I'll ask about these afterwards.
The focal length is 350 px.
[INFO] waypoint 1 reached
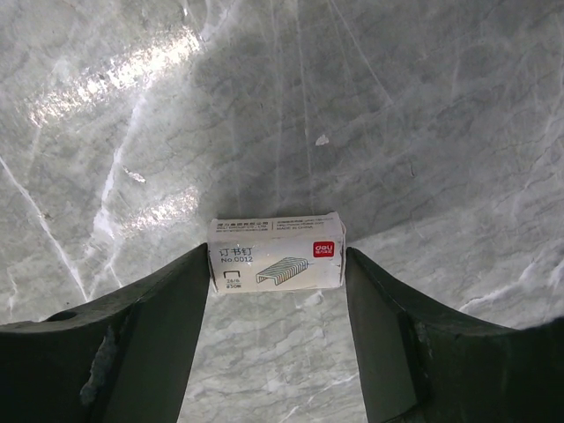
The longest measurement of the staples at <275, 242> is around 5.5 centimetres.
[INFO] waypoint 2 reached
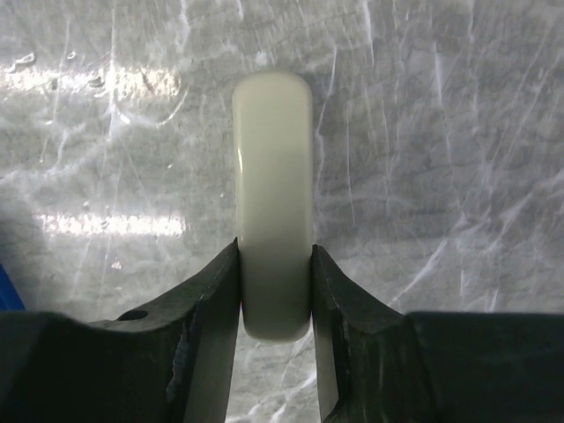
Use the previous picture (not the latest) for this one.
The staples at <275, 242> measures 3.1 centimetres across.
